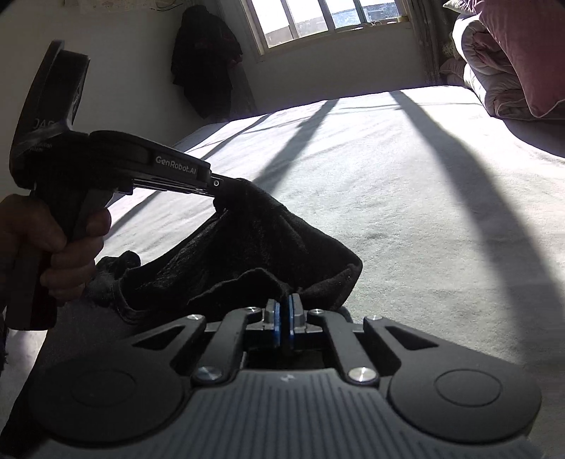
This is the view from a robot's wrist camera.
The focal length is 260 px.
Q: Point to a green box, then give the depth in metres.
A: I can't spot any green box.
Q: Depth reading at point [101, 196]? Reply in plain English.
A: From where the picture was taken, point [101, 196] is about 0.15 meters away.
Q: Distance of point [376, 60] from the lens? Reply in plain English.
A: From where the picture was taken, point [376, 60] is about 1.70 meters away.
